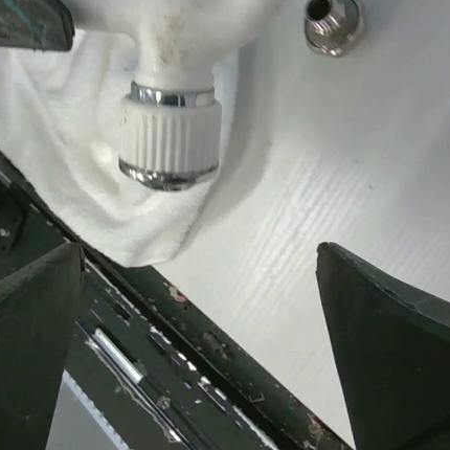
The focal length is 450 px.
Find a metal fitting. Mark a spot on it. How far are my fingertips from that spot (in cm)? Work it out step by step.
Where the fingertips would meet: pixel (198, 251), depth ≈ 15.0 cm
Metal fitting: pixel (333, 10), depth ≈ 27.9 cm
Ahead = object depth - fingertip depth = 27.9 - 15.0 = 12.9 cm
Right of the fingertips ≈ 8.2 cm
Down from the fingertips ≈ -13.4 cm
Distance = sqrt(ahead^2 + right^2 + down^2) = sqrt(12.9^2 + 8.2^2 + (-13.4)^2) = 20.3 cm
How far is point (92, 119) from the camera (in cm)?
36.4
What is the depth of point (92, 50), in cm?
34.0
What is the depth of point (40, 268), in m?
0.115
